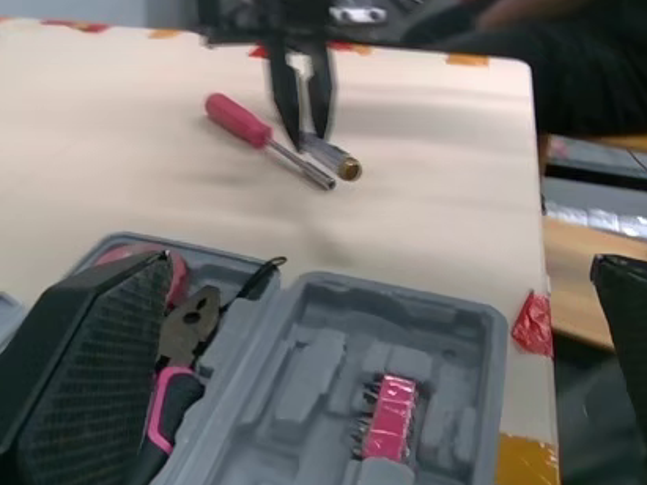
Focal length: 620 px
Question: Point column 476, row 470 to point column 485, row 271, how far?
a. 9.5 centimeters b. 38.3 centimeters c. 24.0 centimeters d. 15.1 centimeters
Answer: d

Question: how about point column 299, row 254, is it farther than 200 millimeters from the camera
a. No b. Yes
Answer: b

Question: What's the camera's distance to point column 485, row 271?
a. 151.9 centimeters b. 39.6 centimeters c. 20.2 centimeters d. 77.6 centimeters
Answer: b

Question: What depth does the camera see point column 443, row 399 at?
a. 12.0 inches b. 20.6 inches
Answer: a

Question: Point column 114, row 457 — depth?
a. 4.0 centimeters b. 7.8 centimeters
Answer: b

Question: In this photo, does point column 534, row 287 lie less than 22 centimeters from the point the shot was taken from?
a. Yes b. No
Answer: b

